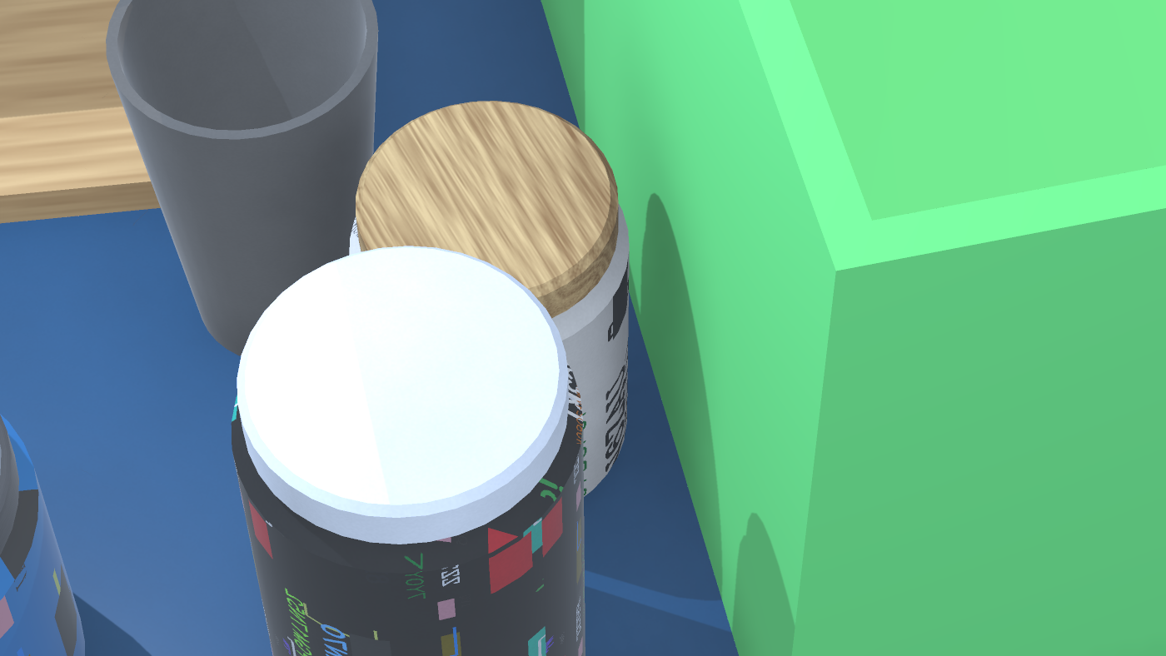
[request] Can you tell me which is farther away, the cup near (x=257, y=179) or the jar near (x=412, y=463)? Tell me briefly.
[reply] Farther: the cup
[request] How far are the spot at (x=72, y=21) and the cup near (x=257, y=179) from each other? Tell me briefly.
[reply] Roughly 17.1cm.
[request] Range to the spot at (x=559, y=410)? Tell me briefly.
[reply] Estimated at 60.9cm.
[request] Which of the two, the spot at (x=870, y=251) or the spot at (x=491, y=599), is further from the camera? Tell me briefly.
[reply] Probably the spot at (x=491, y=599).
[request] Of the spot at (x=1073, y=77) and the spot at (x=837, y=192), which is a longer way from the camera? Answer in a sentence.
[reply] The spot at (x=1073, y=77) lies farther out.
